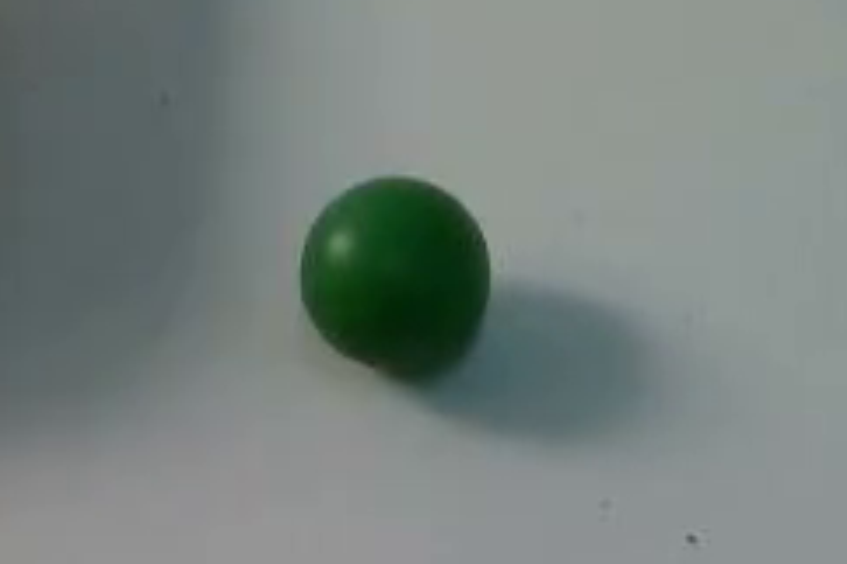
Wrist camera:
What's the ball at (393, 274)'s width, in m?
0.044 metres.

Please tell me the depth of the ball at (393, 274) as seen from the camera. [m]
0.471 metres.

